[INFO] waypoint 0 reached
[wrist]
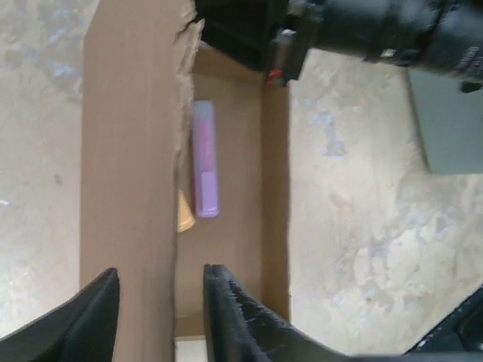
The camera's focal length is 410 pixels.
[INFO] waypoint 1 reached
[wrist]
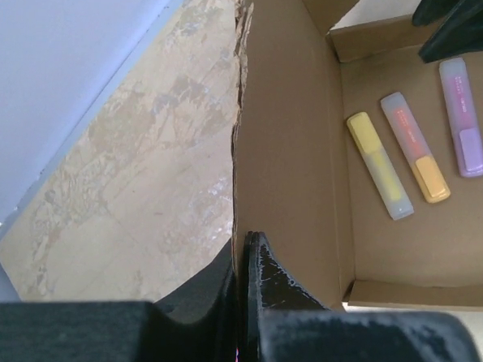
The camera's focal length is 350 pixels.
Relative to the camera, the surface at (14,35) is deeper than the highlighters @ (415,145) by 3.9 in.
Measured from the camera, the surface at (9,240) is 23.5 in away.
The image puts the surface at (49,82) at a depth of 19.7 in.
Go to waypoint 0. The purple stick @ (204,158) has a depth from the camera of 15.8 in.
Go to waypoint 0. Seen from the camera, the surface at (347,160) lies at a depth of 19.4 in.
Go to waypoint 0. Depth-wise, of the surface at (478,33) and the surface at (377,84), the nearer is the surface at (478,33).
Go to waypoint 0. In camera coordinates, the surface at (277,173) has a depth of 16.9 in.
